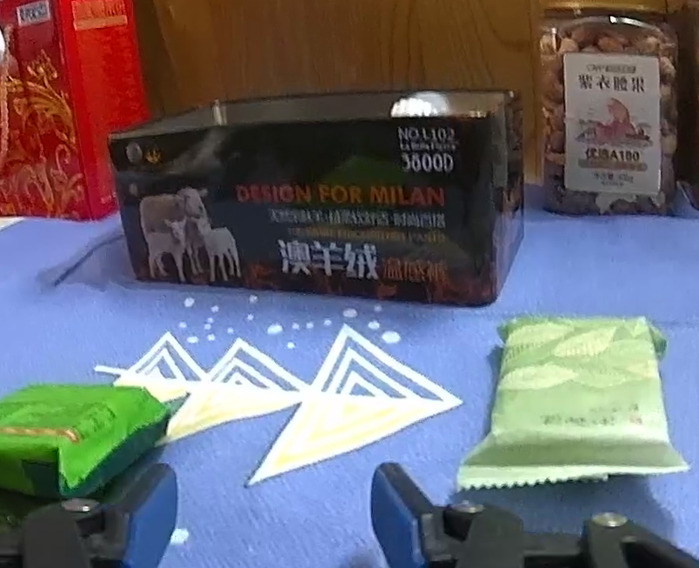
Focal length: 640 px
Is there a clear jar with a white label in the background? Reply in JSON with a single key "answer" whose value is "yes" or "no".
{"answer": "yes"}
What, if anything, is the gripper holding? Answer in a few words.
Nothing
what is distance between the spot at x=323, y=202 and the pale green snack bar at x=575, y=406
0.154 m
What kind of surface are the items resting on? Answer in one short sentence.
They rest on a blue cloth with a white and yellow triangle pattern.
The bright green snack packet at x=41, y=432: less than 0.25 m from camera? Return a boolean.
true
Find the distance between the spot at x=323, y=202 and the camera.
0.291 m
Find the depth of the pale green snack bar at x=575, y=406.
0.180 m
